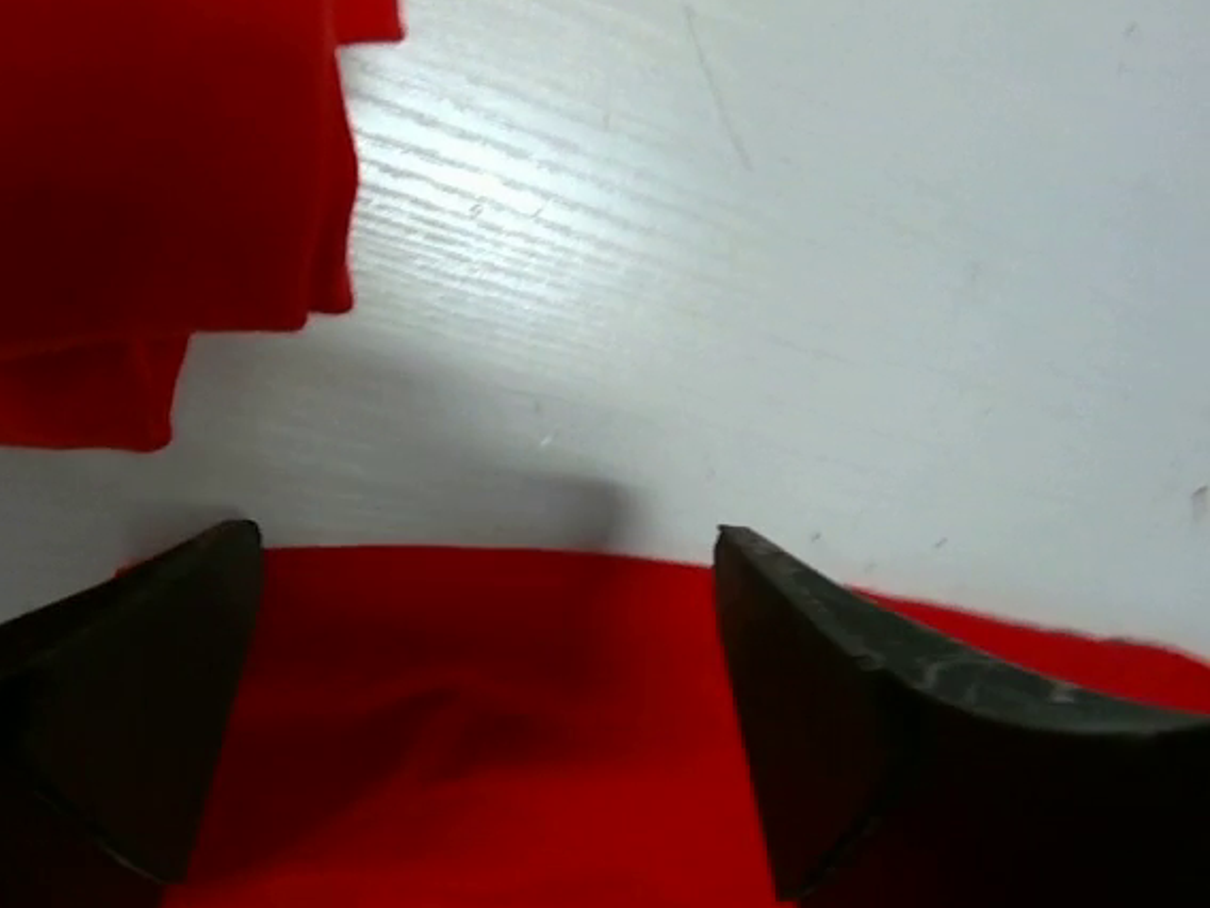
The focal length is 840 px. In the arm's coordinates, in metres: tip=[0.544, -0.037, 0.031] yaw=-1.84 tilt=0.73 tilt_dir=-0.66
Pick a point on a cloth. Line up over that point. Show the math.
Cloth: at (105, 165)
Spot straight below the gripper: (458, 517)
Offset right in the picture: about -0.050 m
Offset up in the picture: about 0.059 m
Picture right, in the arm's axes = (cos(yaw), sin(yaw)) = (cos(-1.84), sin(-1.84)) = (-0.266, -0.964)
Picture up, in the arm's axes = (-sin(yaw), cos(yaw)) = (0.964, -0.266)
Move = offset right * picture right + offset up * picture up = -0.050 * (-0.266, -0.964) + 0.059 * (0.964, -0.266) = (0.070, 0.033) m
New position = tip + move = (0.544, -0.037) + (0.070, 0.033) = (0.614, -0.004) m
Length of the move = sqrt(0.070^2 + 0.033^2) = 0.077 m
Lined up already (within 0.02 m)? 0.077 >= 0.02, so no
